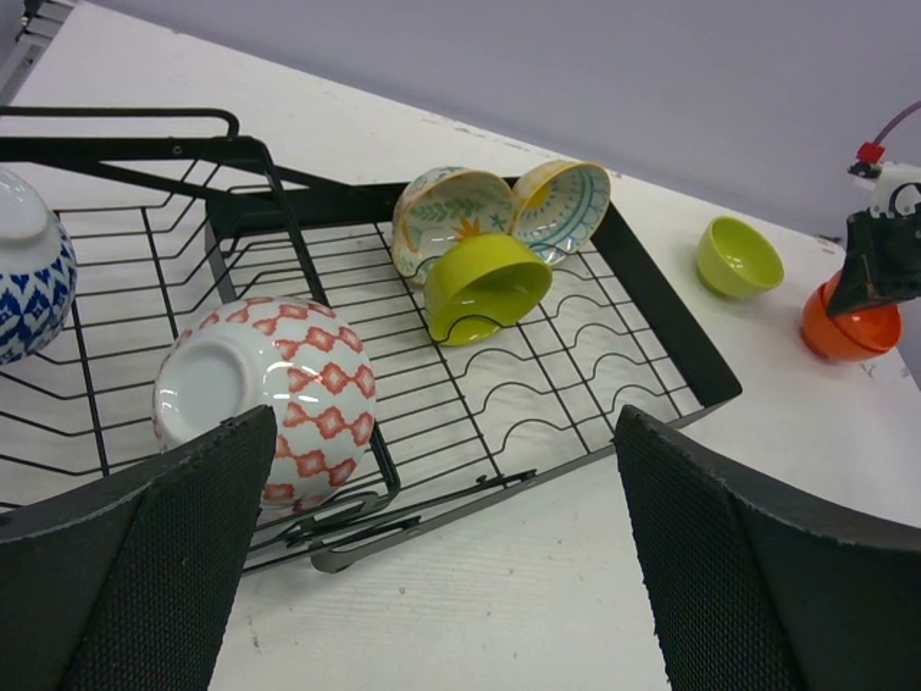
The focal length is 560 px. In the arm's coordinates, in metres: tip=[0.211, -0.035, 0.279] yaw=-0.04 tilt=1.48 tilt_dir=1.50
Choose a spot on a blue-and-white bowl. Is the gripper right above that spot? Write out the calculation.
Blue-and-white bowl: pixel (36, 251)
Where the gripper would land: (298, 625)
Gap right in the image ~ -0.163 m
Gap up in the image ~ 0.125 m
Image right, in the arm's axes = (cos(yaw), sin(yaw)) = (cos(-0.04), sin(-0.04)) = (0.999, -0.040)
Image up, in the arm's axes = (-sin(yaw), cos(yaw)) = (0.040, 0.999)
Move = gap right * image right + gap up * image up = -0.163 * (0.999, -0.040) + 0.125 * (0.040, 0.999) = (-0.158, 0.131) m
New position = tip + move = (0.211, -0.035) + (-0.158, 0.131) = (0.053, 0.096) m
Distance to move = sqrt((-0.158)**2 + 0.131**2) = 0.205 m
Lined up (within 0.02 m)? 0.205 >= 0.02, so no
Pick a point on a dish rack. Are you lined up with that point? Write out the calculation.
Dish rack: pixel (481, 431)
Where the gripper would land: (298, 625)
Gap right in the image ~ 0.118 m
Gap up in the image ~ 0.150 m
Image right, in the arm's axes = (cos(yaw), sin(yaw)) = (cos(-0.04), sin(-0.04)) = (0.999, -0.040)
Image up, in the arm's axes = (-sin(yaw), cos(yaw)) = (0.040, 0.999)
Move = gap right * image right + gap up * image up = 0.118 * (0.999, -0.040) + 0.150 * (0.040, 0.999) = (0.124, 0.145) m
New position = tip + move = (0.211, -0.035) + (0.124, 0.145) = (0.335, 0.110) m
Distance to move = sqrt(0.124**2 + 0.145**2) = 0.191 m
Lined up (within 0.02 m)? 0.191 >= 0.02, so no
